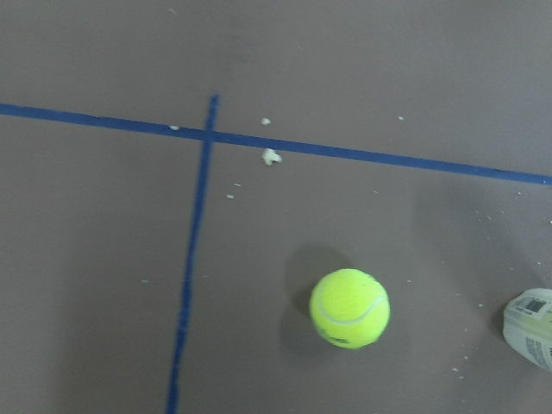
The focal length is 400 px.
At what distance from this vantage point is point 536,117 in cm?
38.1

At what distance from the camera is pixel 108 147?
347 mm

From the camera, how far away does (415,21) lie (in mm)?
369

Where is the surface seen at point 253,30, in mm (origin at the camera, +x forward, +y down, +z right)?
(357, -159, -20)

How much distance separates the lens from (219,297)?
0.353 metres

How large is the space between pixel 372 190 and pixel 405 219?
0.137 feet

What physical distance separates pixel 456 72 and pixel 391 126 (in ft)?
0.267

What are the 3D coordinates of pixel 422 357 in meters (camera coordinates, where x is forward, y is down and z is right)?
(0.372, 0.138, 0.136)

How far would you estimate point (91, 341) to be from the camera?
0.343m

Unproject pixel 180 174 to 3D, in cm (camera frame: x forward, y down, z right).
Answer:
(35.1, -3.0, -8.4)

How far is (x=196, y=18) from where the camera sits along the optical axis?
1.162 feet

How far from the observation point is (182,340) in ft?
1.147

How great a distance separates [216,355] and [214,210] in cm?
12.8

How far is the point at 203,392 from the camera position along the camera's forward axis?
13.78 inches

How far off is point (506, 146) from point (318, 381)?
0.281m

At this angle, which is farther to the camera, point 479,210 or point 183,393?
point 479,210

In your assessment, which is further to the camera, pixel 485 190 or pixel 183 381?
pixel 485 190

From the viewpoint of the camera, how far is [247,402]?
35.4 cm

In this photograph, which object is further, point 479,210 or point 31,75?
point 479,210

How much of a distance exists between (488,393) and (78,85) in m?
0.468

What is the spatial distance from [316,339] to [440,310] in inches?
4.69
